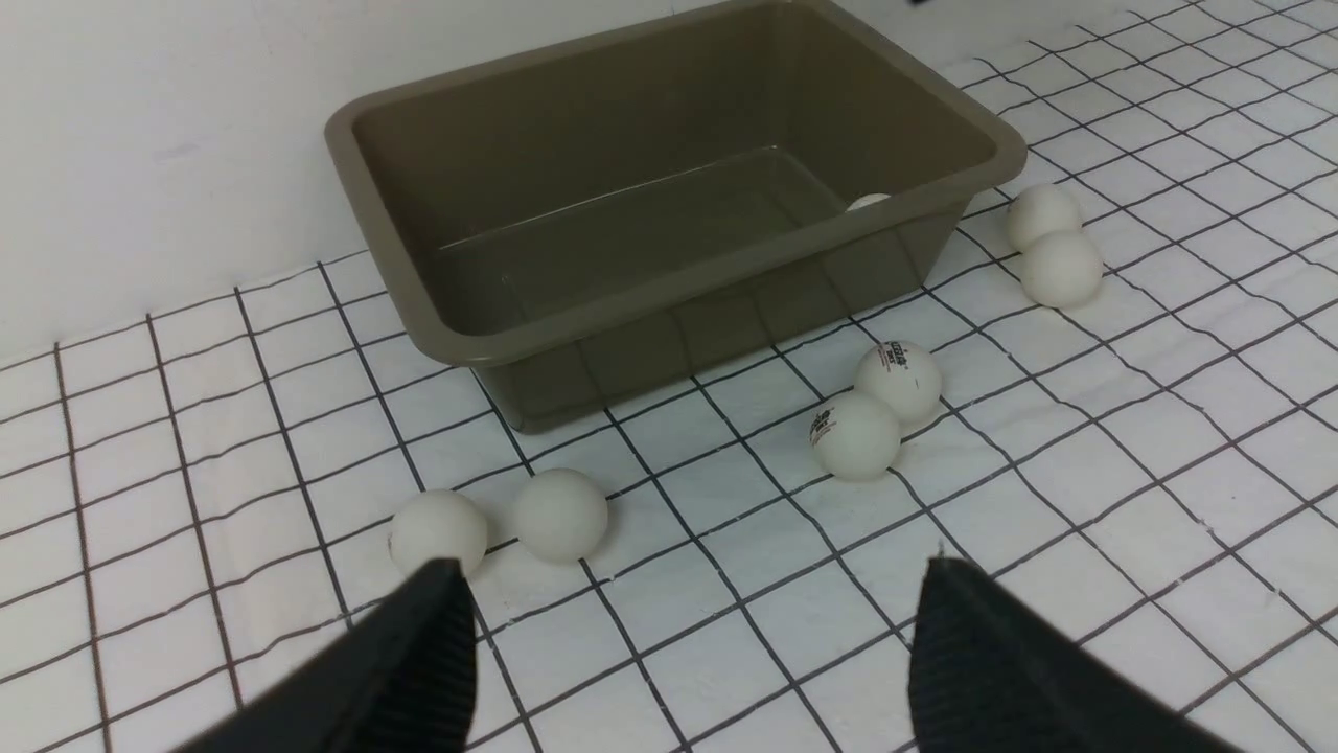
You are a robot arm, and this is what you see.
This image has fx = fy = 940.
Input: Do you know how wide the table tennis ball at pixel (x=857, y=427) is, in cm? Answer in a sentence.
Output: My estimate is 3.8 cm.
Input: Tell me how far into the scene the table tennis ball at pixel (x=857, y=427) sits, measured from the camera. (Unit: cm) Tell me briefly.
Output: Close to 40.6 cm.
